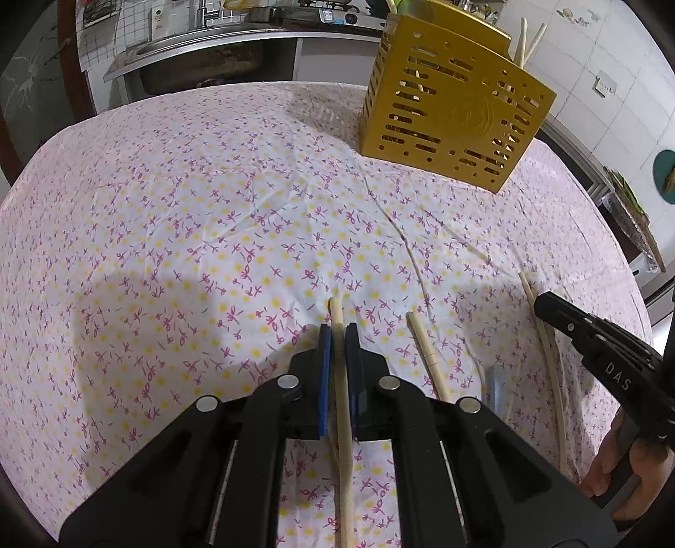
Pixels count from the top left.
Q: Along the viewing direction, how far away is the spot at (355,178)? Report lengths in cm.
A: 18.7 cm.
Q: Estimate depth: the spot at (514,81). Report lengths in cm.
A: 12.7 cm.
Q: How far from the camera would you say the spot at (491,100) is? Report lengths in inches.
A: 5.9 in.
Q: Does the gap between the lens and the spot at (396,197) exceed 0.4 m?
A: No.
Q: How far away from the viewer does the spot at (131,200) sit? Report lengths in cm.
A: 14.2 cm.
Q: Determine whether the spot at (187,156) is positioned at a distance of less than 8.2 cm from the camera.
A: No.
